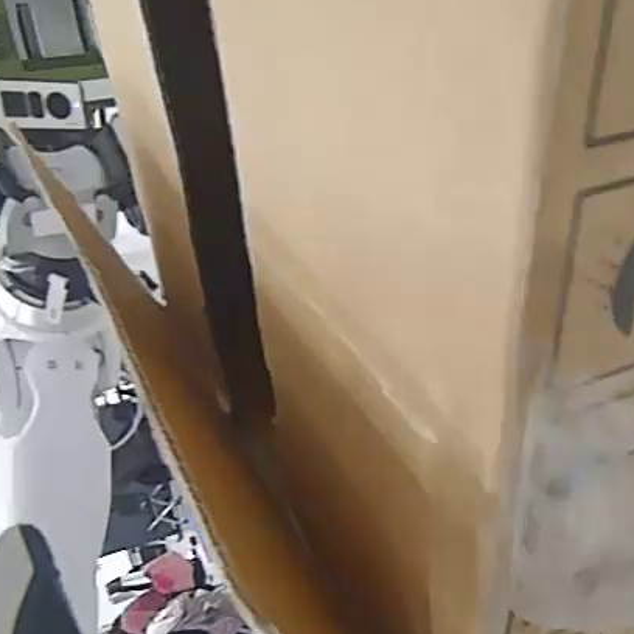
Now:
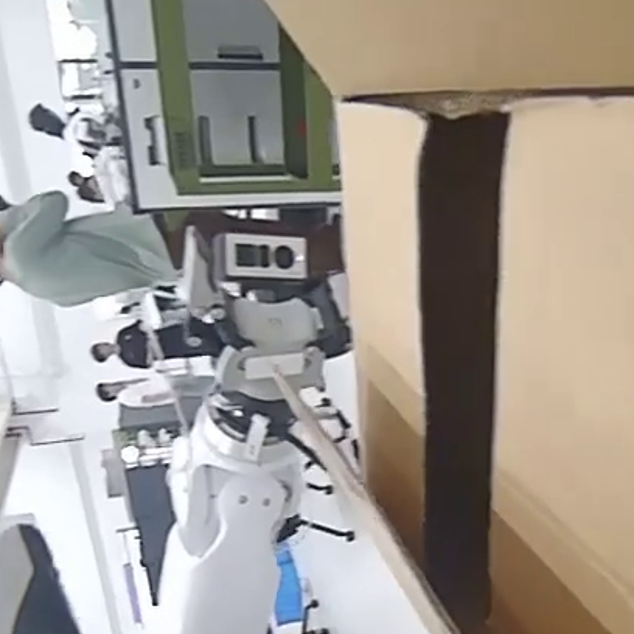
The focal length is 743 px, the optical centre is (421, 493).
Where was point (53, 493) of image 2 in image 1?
out of view
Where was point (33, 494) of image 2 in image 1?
out of view
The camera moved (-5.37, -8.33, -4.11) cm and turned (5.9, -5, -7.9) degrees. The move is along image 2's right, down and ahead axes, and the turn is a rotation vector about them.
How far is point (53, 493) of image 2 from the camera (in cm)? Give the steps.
Same point in image 1: out of view, so can't triangulate
Depth by eye ≈ 612.2 cm
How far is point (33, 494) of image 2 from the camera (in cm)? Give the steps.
Same point in image 1: out of view, so can't triangulate
Depth by eye ≈ 612.1 cm
